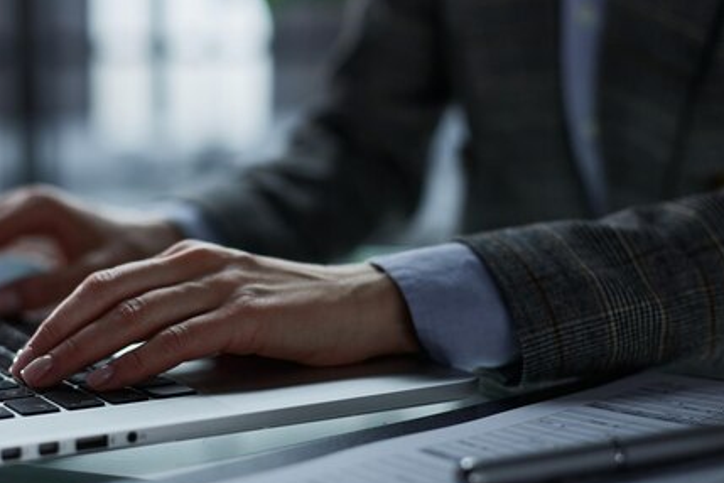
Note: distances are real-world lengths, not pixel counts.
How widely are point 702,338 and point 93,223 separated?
0.50 m

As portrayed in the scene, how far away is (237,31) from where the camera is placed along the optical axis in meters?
5.06

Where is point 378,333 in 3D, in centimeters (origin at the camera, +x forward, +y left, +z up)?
(65, -1, -5)

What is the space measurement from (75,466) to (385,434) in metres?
0.14

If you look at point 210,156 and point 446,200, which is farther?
point 210,156

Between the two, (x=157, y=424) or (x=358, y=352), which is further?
(x=358, y=352)

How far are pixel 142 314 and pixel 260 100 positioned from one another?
4905mm

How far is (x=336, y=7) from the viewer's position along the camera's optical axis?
329 cm

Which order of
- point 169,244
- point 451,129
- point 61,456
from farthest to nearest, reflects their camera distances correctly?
point 451,129 > point 169,244 > point 61,456

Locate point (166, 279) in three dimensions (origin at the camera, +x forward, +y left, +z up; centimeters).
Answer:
(64, 11, -2)

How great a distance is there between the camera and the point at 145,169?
17.5 ft

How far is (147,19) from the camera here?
5341 mm

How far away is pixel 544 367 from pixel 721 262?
13 centimetres

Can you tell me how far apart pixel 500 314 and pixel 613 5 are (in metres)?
0.50

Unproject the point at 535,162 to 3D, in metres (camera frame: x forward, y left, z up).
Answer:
(1.19, -0.18, 0.08)

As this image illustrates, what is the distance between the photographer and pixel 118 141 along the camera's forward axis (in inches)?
224

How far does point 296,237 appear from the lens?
1097 millimetres

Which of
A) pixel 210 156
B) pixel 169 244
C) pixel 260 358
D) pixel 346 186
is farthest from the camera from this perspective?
pixel 210 156

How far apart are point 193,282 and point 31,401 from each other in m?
0.11

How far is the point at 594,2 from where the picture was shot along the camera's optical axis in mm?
1107

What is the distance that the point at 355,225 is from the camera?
1.18 meters

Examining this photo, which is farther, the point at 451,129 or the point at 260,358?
the point at 451,129

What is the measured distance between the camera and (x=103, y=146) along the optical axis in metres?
5.79
